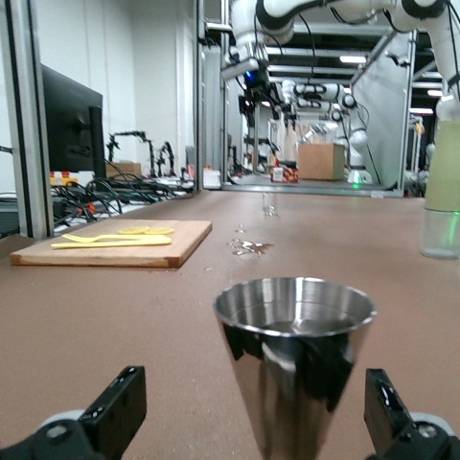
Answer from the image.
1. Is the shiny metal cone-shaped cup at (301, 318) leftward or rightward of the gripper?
For the shiny metal cone-shaped cup at (301, 318), it's right.
